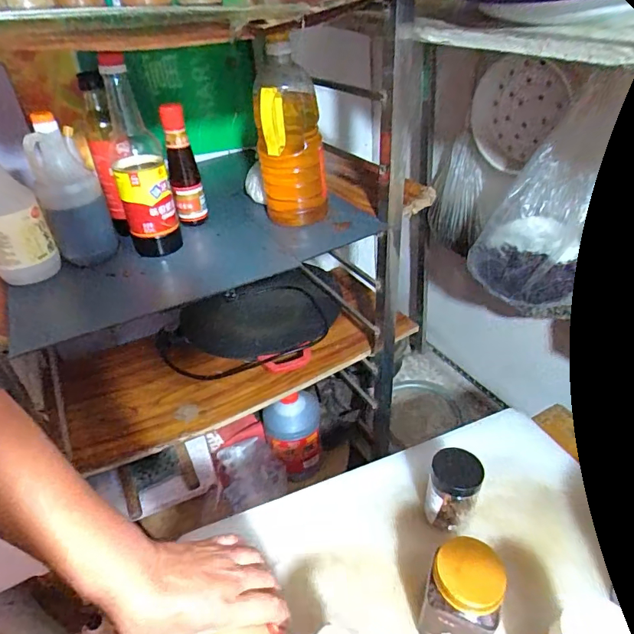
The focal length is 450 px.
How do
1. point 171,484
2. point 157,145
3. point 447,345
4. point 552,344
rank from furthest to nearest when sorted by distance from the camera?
1. point 447,345
2. point 552,344
3. point 171,484
4. point 157,145

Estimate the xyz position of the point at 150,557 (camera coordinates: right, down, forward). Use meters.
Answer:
(-0.130, 0.188, 0.354)

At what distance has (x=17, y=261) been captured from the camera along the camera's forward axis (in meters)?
0.636

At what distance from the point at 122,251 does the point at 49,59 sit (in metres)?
0.470

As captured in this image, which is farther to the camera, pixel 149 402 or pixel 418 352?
pixel 418 352

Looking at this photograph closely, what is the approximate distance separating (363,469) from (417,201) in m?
0.466

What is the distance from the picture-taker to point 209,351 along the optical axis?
1005mm

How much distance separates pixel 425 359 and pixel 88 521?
1134 mm

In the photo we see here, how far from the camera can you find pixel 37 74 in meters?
0.908

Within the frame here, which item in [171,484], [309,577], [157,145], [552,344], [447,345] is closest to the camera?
[309,577]

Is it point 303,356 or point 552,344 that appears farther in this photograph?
point 552,344

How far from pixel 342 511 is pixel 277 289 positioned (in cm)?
66.6

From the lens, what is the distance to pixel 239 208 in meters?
0.886

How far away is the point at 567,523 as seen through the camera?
0.556m

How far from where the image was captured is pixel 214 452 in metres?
1.078

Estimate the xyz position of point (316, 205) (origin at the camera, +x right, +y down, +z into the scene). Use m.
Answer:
(-0.001, -0.191, 0.776)

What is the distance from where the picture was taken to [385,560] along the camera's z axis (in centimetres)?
52.6

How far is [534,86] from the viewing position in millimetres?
750

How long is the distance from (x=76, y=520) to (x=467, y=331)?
3.574 ft

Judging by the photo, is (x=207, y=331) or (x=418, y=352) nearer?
(x=207, y=331)

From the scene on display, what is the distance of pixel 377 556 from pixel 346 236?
46.6 centimetres

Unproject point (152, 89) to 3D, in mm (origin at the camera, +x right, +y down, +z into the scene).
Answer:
(-371, -514, 1023)

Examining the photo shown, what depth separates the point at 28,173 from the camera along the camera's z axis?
87.8cm
